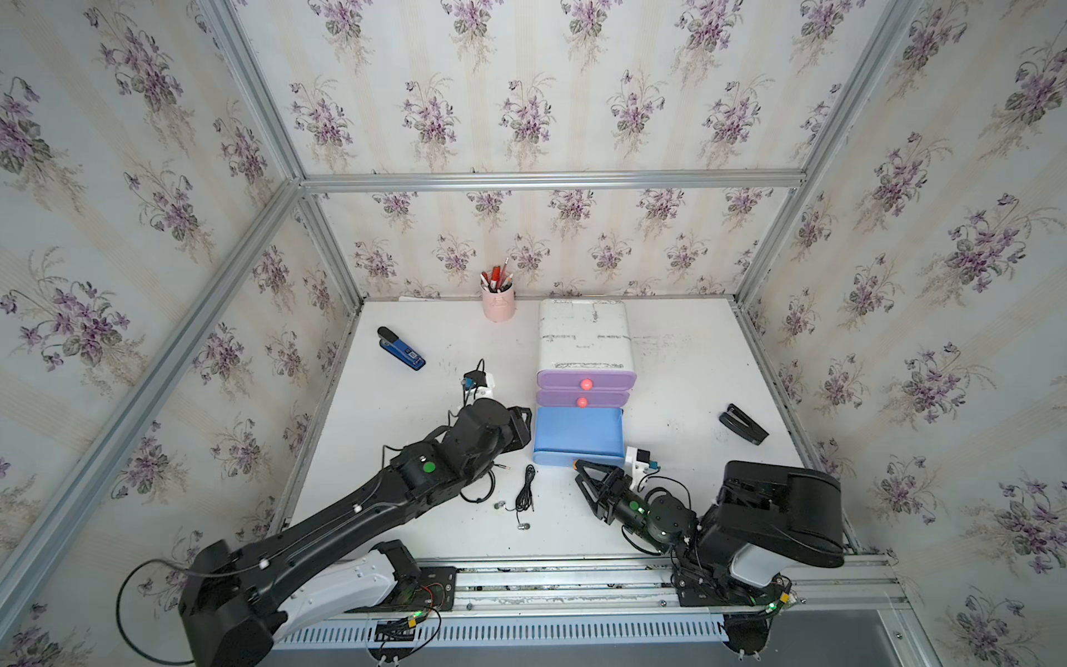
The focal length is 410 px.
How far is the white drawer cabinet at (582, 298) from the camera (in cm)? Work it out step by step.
Actual size: about 18.9 cm
Opposite edges: (539, 299), (624, 298)
Size in pixels = sqrt((624 - 539)^2 + (299 - 298)^2) = 85 px
Distance = focal length * actual size / size in pixels = 410 * 18.9 / 85 = 91.2 cm
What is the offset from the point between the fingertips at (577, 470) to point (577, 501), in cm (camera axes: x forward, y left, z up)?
5.6, -0.4, -8.2
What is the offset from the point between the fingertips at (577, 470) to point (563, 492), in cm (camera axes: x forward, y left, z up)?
7.2, 2.3, -7.1
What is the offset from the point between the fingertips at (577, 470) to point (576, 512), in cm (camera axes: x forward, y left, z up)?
4.5, -0.2, -10.1
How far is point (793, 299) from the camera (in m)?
1.060
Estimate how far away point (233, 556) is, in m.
0.415
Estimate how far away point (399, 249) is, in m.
1.131
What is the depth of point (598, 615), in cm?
72.7
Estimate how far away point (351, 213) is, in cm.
104.8
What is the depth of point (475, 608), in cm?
74.5
